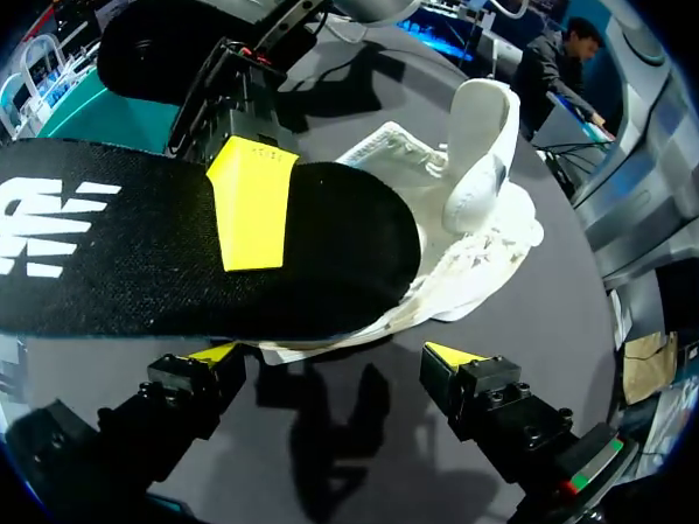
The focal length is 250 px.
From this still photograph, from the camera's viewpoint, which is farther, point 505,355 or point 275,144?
point 505,355

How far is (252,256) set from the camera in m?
0.068

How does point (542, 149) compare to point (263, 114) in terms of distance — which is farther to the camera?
point (542, 149)

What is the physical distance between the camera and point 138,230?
0.150 ft

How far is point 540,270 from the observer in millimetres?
227

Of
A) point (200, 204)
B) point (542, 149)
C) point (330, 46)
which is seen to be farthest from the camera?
point (542, 149)

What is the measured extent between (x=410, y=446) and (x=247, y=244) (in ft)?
0.642

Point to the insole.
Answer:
(131, 252)

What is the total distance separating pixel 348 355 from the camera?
0.598ft

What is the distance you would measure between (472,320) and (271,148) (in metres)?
0.208

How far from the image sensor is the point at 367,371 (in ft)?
0.585

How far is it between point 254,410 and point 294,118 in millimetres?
328

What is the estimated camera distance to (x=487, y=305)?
0.206 metres

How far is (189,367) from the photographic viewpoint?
6.3 cm

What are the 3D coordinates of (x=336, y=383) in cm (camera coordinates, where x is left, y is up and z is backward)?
(1.0, -9.3, -17.3)

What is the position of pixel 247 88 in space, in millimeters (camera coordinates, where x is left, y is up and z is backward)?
(37, 63, -68)

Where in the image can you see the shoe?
(474, 201)

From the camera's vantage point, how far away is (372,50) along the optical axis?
16.12 inches

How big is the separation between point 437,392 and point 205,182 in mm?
117
